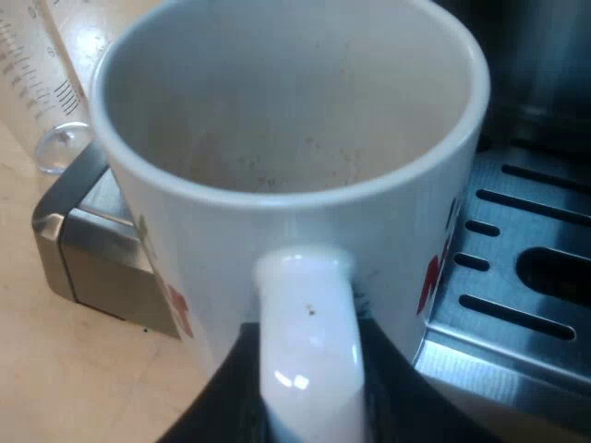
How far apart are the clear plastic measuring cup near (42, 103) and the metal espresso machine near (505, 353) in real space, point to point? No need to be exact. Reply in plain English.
That's roughly 237 millimetres.
